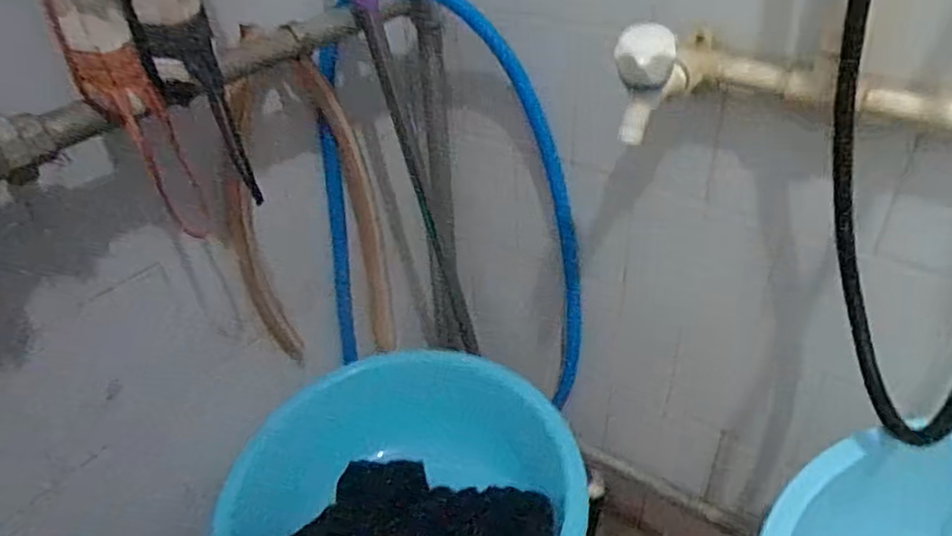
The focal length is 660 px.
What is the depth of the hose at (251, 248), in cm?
72.1
